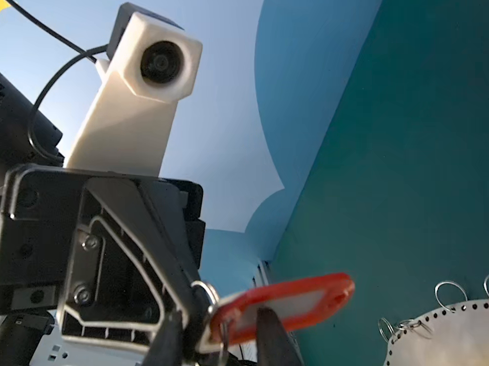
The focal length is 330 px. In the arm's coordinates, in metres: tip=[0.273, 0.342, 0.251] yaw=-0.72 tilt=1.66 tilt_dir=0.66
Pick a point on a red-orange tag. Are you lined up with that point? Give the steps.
Red-orange tag: pixel (304, 302)
Spot straight below the gripper: (213, 325)
Offset right in the picture ≈ 0.021 m
Offset up in the picture ≈ -0.007 m (measured in the arm's xy plane; from this camera angle, the point appears above the landing spot)
Picture right, in the arm's axes = (cos(yaw), sin(yaw)) = (cos(-0.72), sin(-0.72)) = (0.752, -0.659)
Picture up, in the arm's axes = (-sin(yaw), cos(yaw)) = (0.659, 0.752)
Move = offset right * picture right + offset up * picture up = 0.021 * (0.752, -0.659) + (-0.007) * (0.659, 0.752) = (0.011, -0.019) m
Goal = tip + move = (0.273, 0.342) + (0.011, -0.019) = (0.284, 0.323) m
Length of the move = sqrt(0.011^2 + (-0.019)^2) = 0.022 m
Lined up (within 0.02 m)? 0.022 >= 0.02, so no
